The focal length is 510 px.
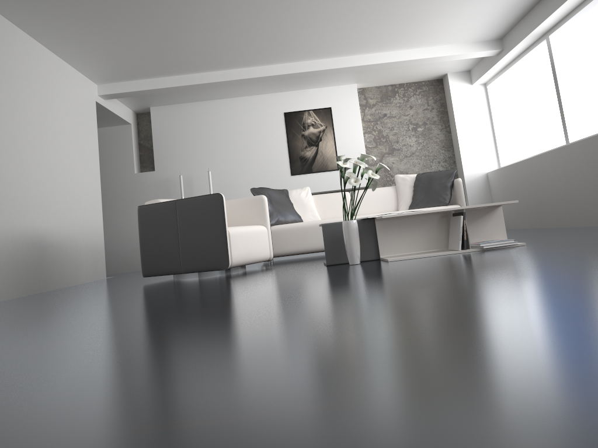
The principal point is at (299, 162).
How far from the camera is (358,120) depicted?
8.01m

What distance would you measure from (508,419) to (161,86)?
6.59 meters

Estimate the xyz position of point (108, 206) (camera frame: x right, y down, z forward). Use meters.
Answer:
(-2.90, 0.68, 7.85)

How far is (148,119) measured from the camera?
27.3 ft

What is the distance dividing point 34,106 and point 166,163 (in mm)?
3009

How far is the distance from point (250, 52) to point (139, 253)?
360cm

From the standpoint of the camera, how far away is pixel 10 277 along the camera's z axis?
4285mm

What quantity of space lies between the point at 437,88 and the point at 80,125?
17.7 ft

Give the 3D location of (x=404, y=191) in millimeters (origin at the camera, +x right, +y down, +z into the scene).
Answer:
(1231, 340, 5970)

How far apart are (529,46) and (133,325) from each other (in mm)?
6157

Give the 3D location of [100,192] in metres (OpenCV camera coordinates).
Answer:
(-2.49, 0.38, 6.44)

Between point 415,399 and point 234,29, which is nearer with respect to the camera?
point 415,399

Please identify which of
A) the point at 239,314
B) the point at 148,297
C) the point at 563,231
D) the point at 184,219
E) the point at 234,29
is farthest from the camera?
the point at 234,29

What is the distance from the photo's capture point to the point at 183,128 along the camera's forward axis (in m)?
8.02

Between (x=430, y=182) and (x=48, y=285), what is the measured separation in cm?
407

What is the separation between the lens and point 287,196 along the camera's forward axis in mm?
5848

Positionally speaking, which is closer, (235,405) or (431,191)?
(235,405)

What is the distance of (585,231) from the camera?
439 cm

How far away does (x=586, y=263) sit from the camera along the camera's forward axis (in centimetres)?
210

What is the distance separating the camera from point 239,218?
4823mm

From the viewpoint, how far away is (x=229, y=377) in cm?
95

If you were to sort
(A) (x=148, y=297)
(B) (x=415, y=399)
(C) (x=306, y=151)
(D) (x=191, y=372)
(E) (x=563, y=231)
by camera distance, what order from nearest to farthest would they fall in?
(B) (x=415, y=399) < (D) (x=191, y=372) < (A) (x=148, y=297) < (E) (x=563, y=231) < (C) (x=306, y=151)

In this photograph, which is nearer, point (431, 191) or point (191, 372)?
point (191, 372)
